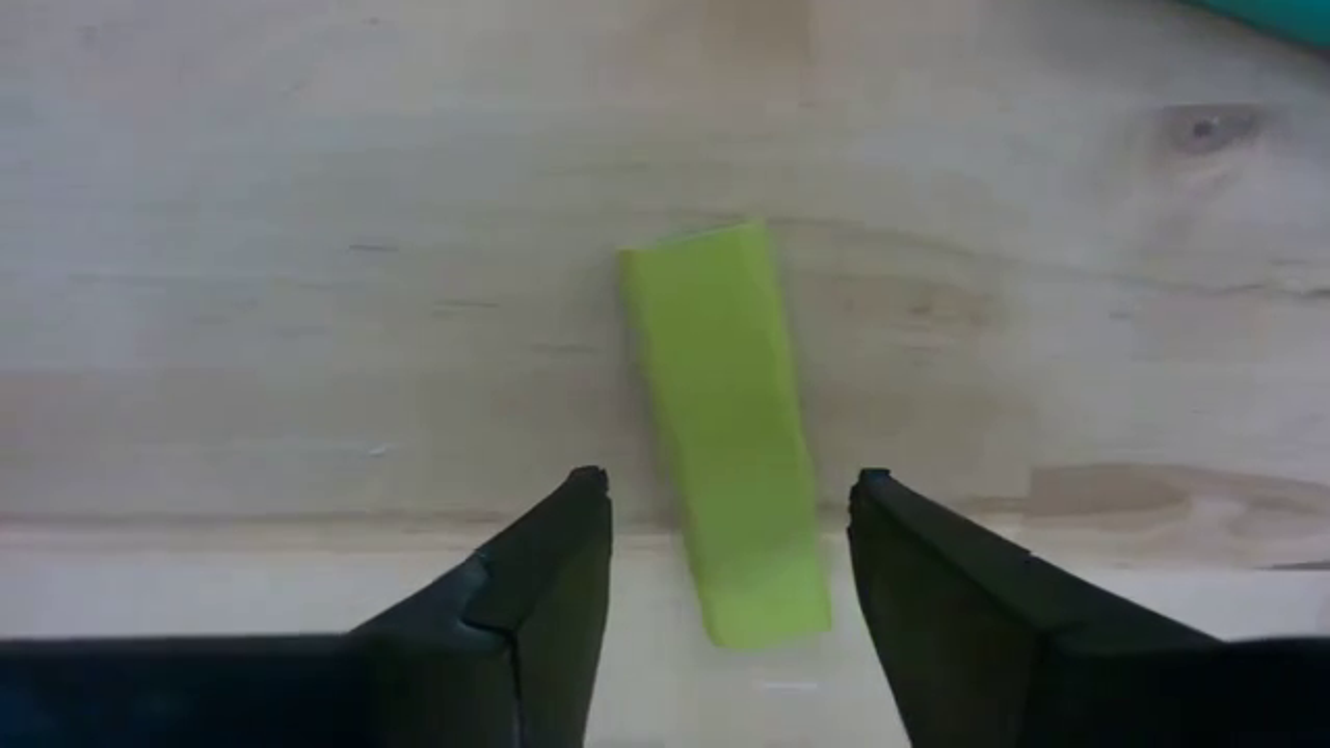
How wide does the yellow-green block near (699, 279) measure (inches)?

About 0.9 inches

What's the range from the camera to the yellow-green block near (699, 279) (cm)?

About 10.8 centimetres

